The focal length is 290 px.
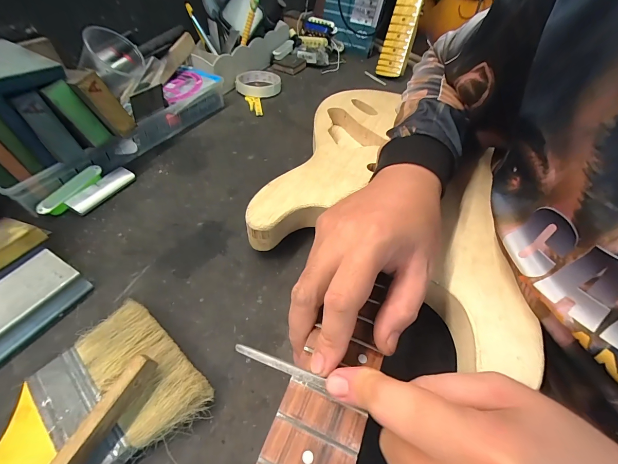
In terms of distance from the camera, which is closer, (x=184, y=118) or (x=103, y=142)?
(x=103, y=142)

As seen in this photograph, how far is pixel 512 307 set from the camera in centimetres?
23.7

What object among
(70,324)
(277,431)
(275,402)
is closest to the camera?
(277,431)

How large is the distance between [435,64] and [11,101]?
458 millimetres

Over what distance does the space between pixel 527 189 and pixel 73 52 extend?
1.866ft

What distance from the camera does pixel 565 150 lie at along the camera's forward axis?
0.193 m

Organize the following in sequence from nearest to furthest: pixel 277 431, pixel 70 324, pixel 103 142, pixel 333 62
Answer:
pixel 277 431 < pixel 70 324 < pixel 103 142 < pixel 333 62

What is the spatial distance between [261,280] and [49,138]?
278 millimetres

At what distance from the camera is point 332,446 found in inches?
6.37

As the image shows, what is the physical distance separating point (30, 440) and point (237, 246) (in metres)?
0.209

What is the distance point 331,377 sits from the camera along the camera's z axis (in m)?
0.175

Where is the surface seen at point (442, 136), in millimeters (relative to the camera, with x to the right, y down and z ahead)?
(125, -89, 269)

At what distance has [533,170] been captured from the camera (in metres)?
0.222

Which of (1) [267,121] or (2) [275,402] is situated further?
(1) [267,121]

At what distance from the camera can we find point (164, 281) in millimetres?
293

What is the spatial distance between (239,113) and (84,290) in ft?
1.183

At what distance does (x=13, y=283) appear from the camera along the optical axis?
253 millimetres

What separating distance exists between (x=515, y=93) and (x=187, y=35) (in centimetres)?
48.9

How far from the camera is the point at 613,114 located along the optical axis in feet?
0.555

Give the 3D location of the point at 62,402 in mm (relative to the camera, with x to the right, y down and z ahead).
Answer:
(-176, 122, 205)

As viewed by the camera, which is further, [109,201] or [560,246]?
[109,201]

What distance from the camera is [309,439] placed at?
16.3cm

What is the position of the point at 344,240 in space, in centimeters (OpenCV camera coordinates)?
(2.4, 0.6, 19.5)
